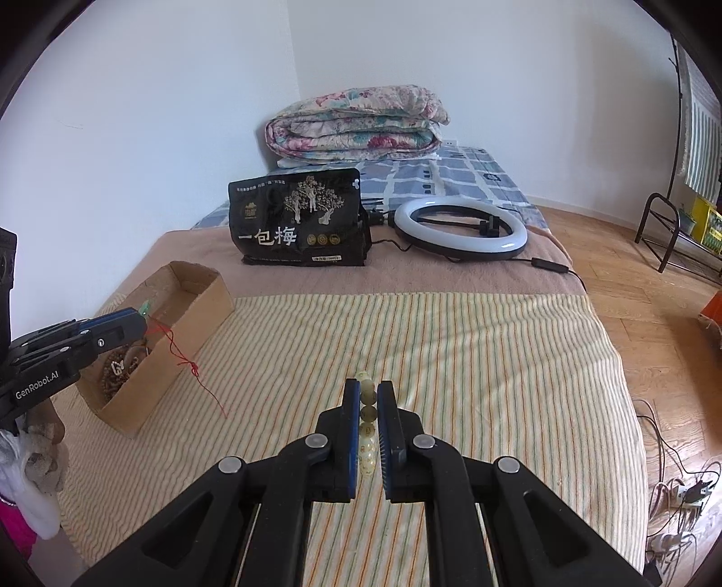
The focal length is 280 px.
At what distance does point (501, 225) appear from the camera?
473 millimetres

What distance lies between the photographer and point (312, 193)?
378mm

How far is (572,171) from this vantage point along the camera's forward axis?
1.133m

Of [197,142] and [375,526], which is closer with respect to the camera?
[375,526]

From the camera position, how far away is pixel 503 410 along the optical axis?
230 millimetres

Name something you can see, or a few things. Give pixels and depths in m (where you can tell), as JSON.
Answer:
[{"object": "cardboard box", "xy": [199, 316], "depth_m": 0.312}, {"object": "pale bead bracelet", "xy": [368, 407]}]

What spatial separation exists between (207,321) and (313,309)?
14.5cm

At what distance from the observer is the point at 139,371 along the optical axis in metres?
0.230

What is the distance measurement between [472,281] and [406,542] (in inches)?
13.12

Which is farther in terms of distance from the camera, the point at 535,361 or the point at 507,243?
the point at 507,243

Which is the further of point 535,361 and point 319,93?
point 319,93

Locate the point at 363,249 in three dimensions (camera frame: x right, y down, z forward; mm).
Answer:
(1, -97, 414)

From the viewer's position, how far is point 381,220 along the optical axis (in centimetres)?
51.8

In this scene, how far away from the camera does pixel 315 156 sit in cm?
101.1

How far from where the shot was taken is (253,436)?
0.237 meters

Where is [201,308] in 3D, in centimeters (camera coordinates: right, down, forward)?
(-20.5, -0.7, 31.1)

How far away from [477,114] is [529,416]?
1531 millimetres

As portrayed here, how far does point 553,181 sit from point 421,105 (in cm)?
104.2
